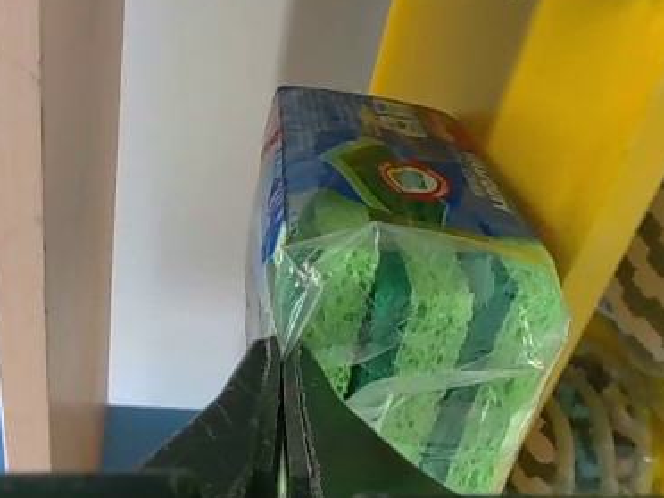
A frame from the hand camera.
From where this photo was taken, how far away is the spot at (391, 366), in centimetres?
15 cm

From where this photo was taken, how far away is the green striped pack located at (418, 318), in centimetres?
14 cm

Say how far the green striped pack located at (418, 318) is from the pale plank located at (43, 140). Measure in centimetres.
8 cm

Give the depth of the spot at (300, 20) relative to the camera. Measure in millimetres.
384 mm

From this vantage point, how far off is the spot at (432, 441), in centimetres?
16 cm

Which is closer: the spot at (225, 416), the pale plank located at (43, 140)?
the spot at (225, 416)

